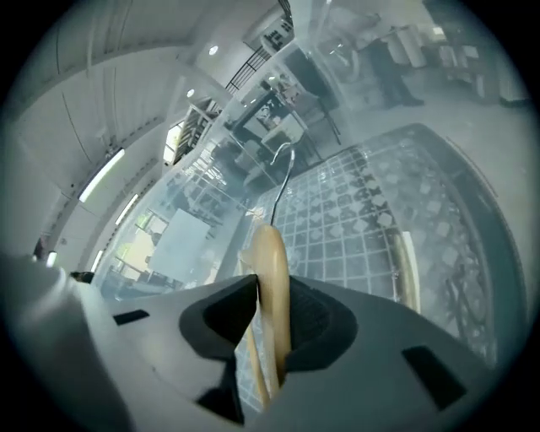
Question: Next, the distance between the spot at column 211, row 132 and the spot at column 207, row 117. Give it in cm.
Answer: 191.7cm

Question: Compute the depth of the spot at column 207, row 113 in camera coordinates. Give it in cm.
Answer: 164.4cm

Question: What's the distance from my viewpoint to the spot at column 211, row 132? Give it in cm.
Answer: 35.2cm

